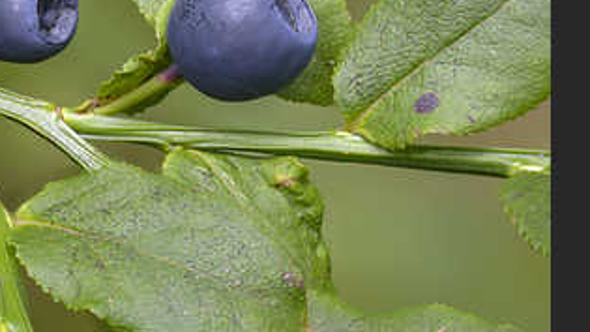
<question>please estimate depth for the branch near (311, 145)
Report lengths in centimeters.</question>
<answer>7.8 centimeters</answer>
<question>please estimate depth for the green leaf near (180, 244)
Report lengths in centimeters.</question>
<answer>7.2 centimeters</answer>
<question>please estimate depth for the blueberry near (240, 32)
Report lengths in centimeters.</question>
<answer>7.1 centimeters</answer>
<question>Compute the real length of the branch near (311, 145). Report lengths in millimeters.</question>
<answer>27 millimeters</answer>
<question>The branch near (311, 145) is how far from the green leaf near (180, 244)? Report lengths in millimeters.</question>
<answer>11 millimeters</answer>
